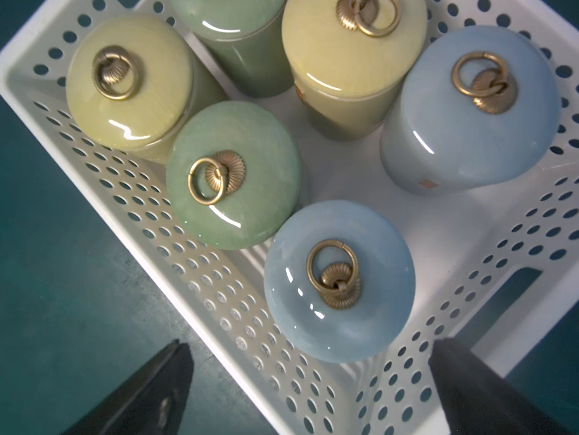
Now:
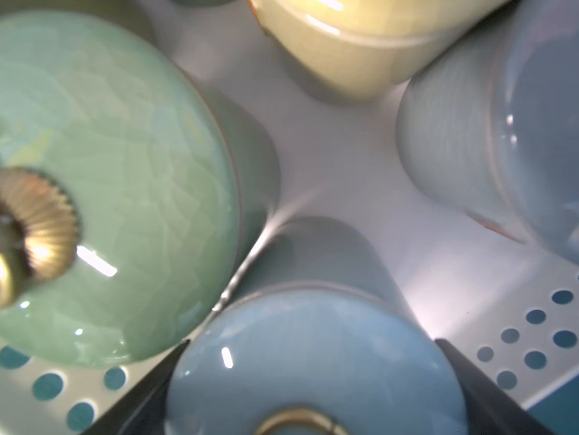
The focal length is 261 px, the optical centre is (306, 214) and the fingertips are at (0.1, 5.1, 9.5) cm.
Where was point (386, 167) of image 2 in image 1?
[377, 175]
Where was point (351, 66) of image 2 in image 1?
[349, 114]
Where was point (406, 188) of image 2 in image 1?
[392, 187]
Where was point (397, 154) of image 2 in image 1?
[382, 164]
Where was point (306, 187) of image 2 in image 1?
[330, 189]
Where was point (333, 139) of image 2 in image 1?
[343, 160]
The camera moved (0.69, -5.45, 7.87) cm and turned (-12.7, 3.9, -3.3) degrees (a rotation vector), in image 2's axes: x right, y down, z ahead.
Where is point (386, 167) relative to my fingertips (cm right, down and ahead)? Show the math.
Same point in image 1: (377, 175)
Lens distortion: small
Corrected for the turn = (377, 175) rotated by (12.7, -3.9, 3.3) degrees = (366, 118)
Disparity in y = 118 - 167 = -49 px
Pixels from centre = 118 - 214 = -96 px
Depth = (focal length * move down - pixels from centre * move ahead) / disparity = (261 * (-5.45) - (-96) * 7.87) / (-49) = (-1422.45 - (-755.52)) / (-49) = -666.93 / (-49) = 13.6 cm
Right of the camera ≈ 4.2 cm
Down from the camera ≈ -2.2 cm
Offset = (right, down, depth) - fingertips = (4.2, -2.2, 13.6) - (0.1, 5.1, 9.5) = (4.1, -7.3, 4.1) cm
Between the fingers? no
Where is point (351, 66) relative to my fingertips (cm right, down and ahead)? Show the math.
Same point in image 1: (349, 114)
Lens distortion: small, but non-square pixels can throw off triangulation
Depth ≈ 7.6 cm
Right of the camera ≈ 1.3 cm
Down from the camera ≈ -4.0 cm
Offset = (right, down, depth) - fingertips = (1.3, -4.0, 7.6) - (0.1, 5.1, 9.5) = (1.2, -9.1, -1.9) cm
Between the fingers? no
